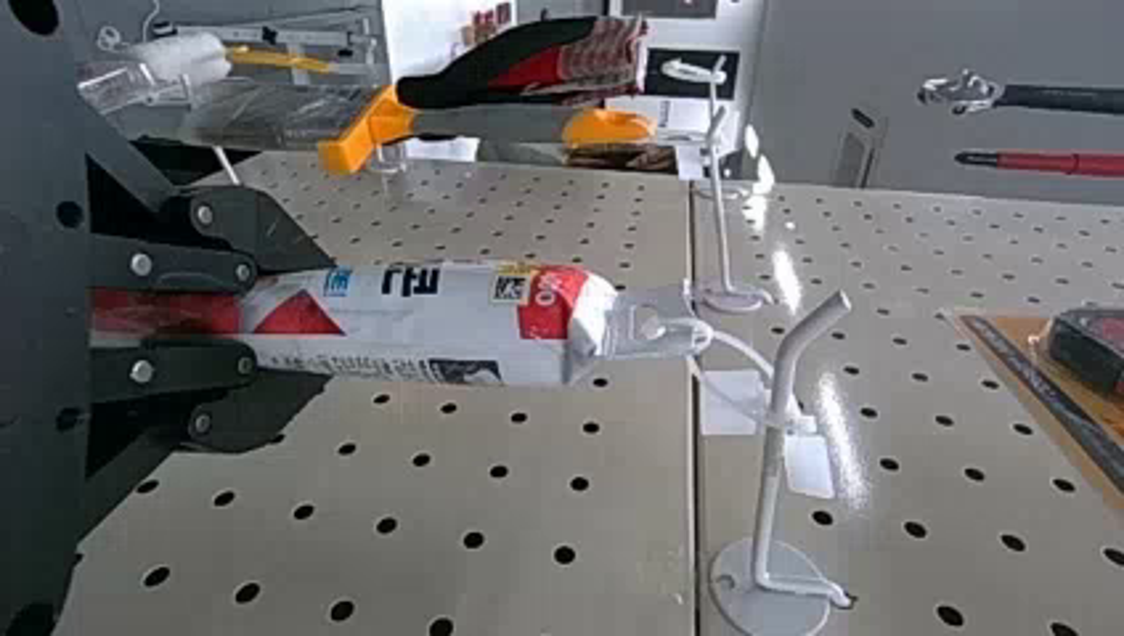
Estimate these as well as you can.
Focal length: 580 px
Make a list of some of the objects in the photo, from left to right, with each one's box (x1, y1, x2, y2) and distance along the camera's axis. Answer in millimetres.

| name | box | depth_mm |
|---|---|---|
| clear plastic package | [77, 61, 159, 114] | 326 |
| clear plastic package | [180, 80, 379, 151] | 284 |
| white metal hook | [702, 106, 771, 313] | 314 |
| white metal hook | [748, 292, 851, 607] | 111 |
| white price tag | [785, 435, 835, 498] | 211 |

